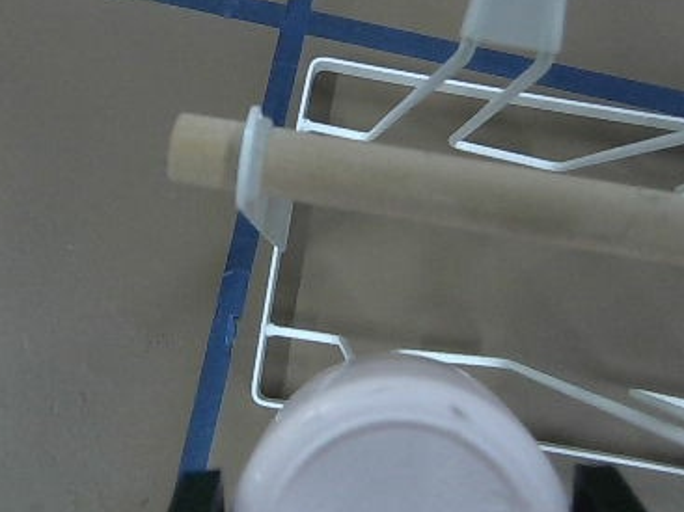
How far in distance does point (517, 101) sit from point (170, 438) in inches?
7.23

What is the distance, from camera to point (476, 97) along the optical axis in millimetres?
333

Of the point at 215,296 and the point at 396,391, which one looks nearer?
the point at 396,391

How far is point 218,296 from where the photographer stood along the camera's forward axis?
1.083 ft

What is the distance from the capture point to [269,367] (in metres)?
0.327

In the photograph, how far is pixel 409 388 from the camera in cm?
14.7

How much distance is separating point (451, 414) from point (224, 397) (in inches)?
7.69

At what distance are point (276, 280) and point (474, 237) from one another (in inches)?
3.03

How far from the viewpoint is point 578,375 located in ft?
1.081

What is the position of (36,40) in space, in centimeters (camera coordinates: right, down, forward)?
(-12.0, -8.5, 33.5)

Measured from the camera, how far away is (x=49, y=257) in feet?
1.084

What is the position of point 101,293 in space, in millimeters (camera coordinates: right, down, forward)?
(-91, 14, 330)

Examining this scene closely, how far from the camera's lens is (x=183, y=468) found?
0.326m

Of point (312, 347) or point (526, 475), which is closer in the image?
point (526, 475)

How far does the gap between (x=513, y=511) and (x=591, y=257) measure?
20.3 cm

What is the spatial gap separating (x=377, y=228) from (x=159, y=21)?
0.118 meters

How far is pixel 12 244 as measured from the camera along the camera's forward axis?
0.331 meters

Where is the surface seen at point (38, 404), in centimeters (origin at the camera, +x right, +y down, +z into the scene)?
(-11.4, 5.6, 32.7)

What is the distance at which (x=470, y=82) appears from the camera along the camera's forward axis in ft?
1.096

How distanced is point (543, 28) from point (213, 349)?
0.635ft

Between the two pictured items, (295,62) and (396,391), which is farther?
(295,62)
